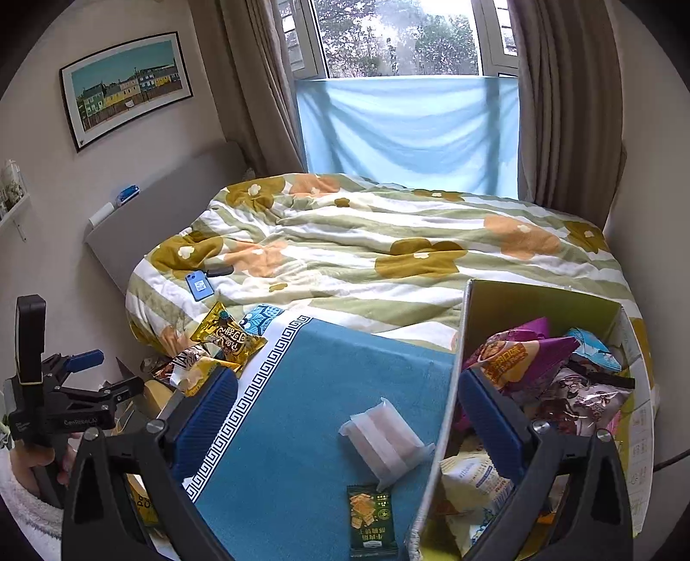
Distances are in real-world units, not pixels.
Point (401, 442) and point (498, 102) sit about 1.453 meters from each other.
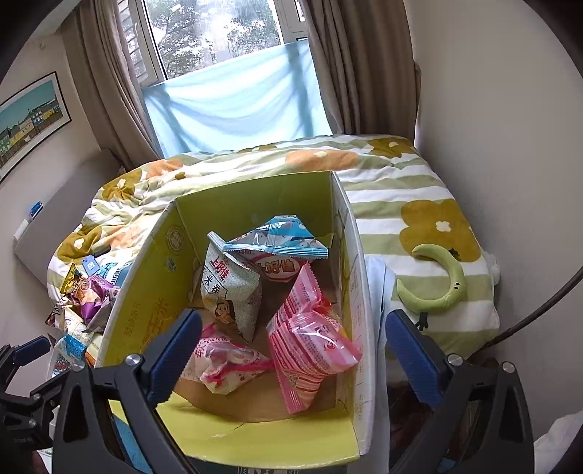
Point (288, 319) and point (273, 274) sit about 0.088 meters from each other.
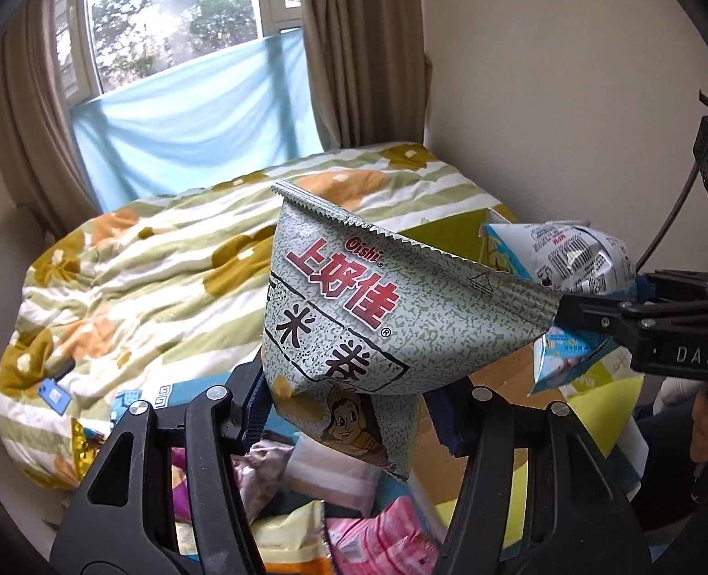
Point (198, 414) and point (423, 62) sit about 1.435 meters from each other.
